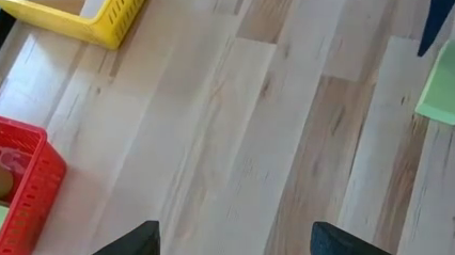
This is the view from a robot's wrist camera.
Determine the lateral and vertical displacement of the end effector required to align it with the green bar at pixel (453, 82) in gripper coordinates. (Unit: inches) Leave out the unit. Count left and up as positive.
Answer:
-6.7, 1.4
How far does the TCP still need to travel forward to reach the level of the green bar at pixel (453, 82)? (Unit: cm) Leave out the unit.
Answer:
16.8
